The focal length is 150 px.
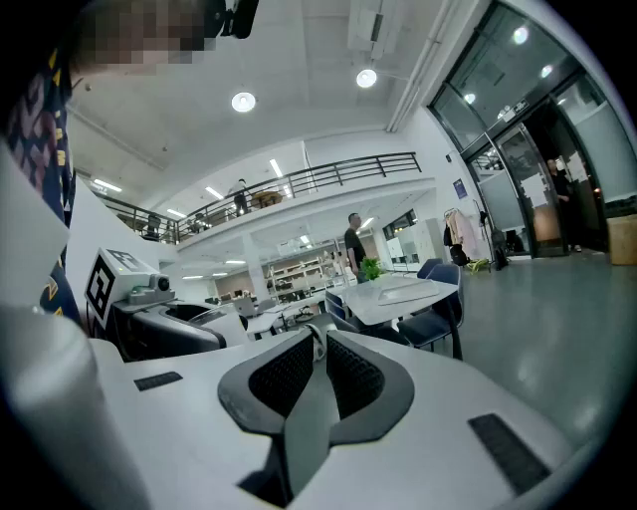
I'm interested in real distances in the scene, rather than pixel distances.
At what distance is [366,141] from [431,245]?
3827 millimetres

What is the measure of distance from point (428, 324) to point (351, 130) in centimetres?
546.6

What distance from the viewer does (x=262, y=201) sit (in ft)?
12.643

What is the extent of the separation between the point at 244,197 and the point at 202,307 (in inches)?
174.61

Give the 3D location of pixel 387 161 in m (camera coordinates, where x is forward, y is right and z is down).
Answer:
(3.836, 2.028, -2.829)

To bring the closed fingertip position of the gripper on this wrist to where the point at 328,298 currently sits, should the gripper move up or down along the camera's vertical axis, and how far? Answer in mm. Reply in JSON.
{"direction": "down", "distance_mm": 361}

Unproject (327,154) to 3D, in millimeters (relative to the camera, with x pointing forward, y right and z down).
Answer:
(3995, 244, -3041)

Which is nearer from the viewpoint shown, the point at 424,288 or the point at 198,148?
the point at 424,288

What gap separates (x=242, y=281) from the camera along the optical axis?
5905mm

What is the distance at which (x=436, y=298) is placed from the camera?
687 mm

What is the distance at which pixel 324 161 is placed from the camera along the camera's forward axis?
398.7cm

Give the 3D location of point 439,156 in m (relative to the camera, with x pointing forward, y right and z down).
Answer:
(2.966, 3.226, -2.687)

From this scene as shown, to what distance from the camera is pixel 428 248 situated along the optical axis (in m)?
4.113

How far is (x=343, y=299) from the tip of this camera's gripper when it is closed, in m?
1.335

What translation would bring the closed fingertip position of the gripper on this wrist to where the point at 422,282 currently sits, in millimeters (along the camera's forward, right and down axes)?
(862, 759, 137)

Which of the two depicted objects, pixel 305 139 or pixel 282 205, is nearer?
pixel 282 205

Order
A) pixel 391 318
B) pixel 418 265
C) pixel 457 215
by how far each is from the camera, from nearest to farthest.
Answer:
1. pixel 391 318
2. pixel 457 215
3. pixel 418 265

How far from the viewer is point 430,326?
931 mm

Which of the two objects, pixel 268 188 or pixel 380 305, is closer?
pixel 380 305

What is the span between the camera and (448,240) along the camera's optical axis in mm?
3130

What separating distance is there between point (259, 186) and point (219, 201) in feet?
4.025

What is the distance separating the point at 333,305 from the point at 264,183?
12.352 feet

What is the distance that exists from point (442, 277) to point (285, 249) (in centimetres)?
306.8

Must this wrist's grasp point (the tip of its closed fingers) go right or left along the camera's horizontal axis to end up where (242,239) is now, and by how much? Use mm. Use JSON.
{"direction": "left", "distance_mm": 1944}

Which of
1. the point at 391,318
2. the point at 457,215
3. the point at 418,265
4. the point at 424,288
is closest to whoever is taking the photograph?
the point at 391,318

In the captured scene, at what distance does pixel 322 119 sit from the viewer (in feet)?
11.160

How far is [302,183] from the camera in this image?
3.776m
